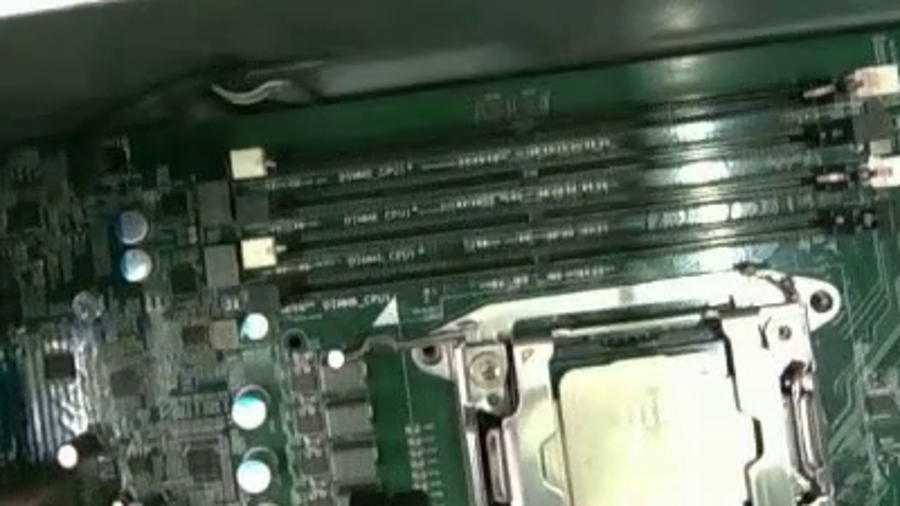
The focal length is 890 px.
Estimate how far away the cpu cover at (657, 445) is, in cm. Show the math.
Actual span ≈ 8.2 cm
Edge pixels: (469, 474), (820, 420)
Span in pixels = √((820 − 469)² + (474 − 420)²) = 355 px
Depth = focal length × actual span / span in pixels = 890 × 8.2 / 355 = 20.6 cm
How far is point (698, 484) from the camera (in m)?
0.203
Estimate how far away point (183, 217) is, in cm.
21.9
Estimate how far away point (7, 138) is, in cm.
21.3
